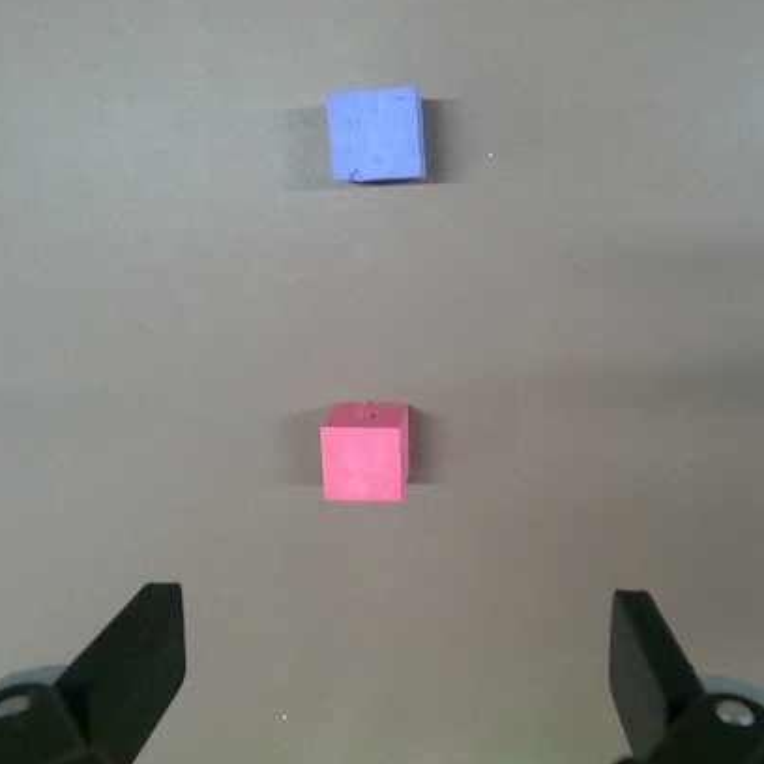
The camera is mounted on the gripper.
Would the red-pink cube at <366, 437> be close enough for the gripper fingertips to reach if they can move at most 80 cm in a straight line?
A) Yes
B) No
A
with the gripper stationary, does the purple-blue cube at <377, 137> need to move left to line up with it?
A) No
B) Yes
A
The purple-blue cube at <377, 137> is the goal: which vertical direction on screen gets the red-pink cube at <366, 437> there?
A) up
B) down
A
